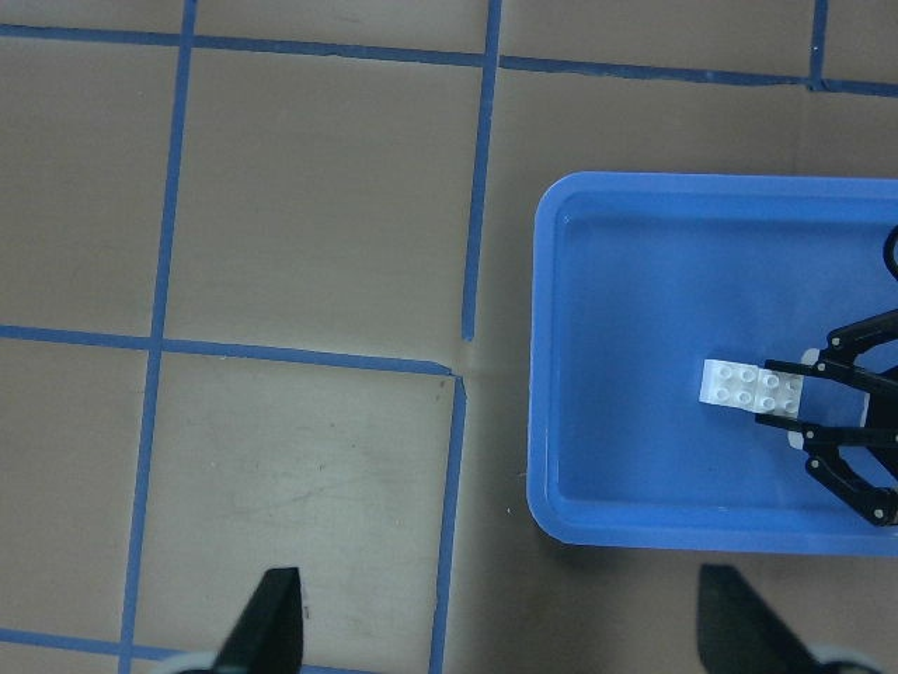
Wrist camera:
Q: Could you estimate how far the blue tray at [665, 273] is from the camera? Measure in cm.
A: 49.4 centimetres
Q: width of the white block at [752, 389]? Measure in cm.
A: 3.1 centimetres
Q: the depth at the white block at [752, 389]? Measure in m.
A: 0.468 metres
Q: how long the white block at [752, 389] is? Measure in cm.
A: 6.8 centimetres
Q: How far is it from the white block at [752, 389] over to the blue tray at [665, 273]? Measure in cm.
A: 10.5 centimetres
